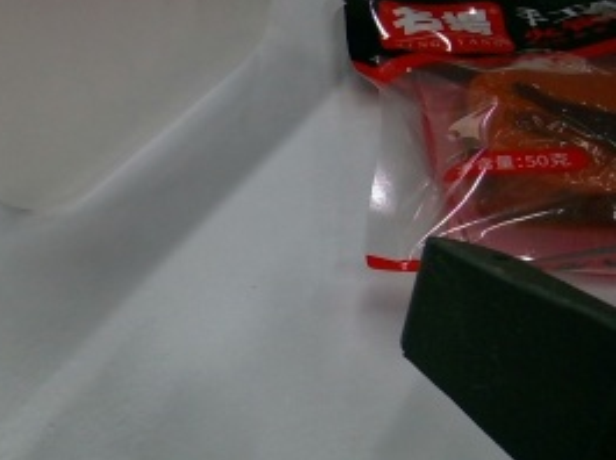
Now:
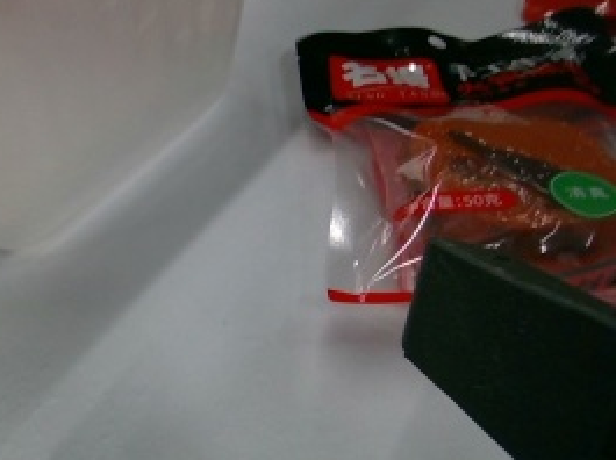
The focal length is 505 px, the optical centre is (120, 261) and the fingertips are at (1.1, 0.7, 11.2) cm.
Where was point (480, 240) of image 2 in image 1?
[540, 205]
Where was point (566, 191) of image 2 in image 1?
out of view
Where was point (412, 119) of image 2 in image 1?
[470, 70]
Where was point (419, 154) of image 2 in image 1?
[476, 109]
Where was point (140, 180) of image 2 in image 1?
[168, 137]
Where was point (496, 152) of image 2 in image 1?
[567, 106]
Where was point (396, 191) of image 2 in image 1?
[448, 150]
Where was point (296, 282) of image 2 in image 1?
[332, 245]
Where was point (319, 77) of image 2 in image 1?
[366, 25]
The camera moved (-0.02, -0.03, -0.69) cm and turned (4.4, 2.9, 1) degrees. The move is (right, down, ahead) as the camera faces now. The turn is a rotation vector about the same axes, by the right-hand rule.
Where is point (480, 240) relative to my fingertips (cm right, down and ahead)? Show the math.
In image 1: (540, 205)
Lens distortion: small
Corrected for the turn = (540, 205) rotated by (-4.4, -2.9, -1) degrees = (496, 239)
Parallax in x = 496 - 480 = 16 px
Pixels from centre = 496 - 120 = 376 px
Depth = (focal length × move right - pixels from centre × move ahead) / parallax = (505 × (-0.02) - 376 × (-0.69)) / 16 = (-10.1 - (-259.44)) / 16 = 249.34 / 16 = 15.6 cm
Right of the camera = (x - centre x) × depth / focal length = (480 - 120) × 15.6 / 505 = 11.1 cm
Down from the camera = (y - centre y) × depth / focal length = (240 - 261) × 15.6 / 505 = -0.6 cm
Offset = (right, down, depth) - fingertips = (11.1, -0.6, 15.6) - (1.1, 0.7, 11.2) = (10.0, -1.3, 4.4) cm
Between the fingers? no
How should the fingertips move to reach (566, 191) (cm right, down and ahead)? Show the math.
In image 1: out of view, so can't triangulate
Depth by eye ≈ 14.2 cm
Right of the camera ≈ 12.7 cm
Down from the camera ≈ -2.0 cm
Offset = (right, down, depth) - fingertips = (12.7, -2.0, 14.2) - (1.1, 0.7, 11.2) = (11.6, -2.7, 3.0) cm
Between the fingers? no
